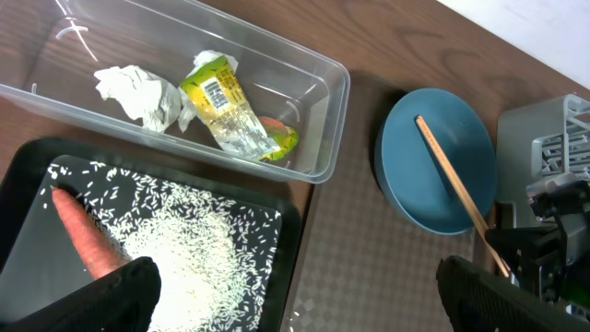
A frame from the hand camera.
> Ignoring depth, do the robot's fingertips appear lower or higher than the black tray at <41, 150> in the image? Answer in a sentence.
The robot's fingertips are lower in the image.
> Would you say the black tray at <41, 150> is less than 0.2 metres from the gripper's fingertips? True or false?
False.
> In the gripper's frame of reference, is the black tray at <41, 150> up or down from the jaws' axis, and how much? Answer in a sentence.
The TCP, moving up or down in gripper coordinates to center on the black tray at <41, 150>, needs to go 0.043 metres down.
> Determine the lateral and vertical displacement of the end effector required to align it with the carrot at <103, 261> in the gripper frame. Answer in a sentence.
To center the carrot at <103, 261> on the tool axis, the gripper moves 0.183 metres left and 0.132 metres down.
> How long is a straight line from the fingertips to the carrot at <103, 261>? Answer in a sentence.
From the end effector fingertips to the carrot at <103, 261> it is 0.267 metres.
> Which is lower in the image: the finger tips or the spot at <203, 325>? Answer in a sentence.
In the image, the spot at <203, 325> appears lower than the finger tips.
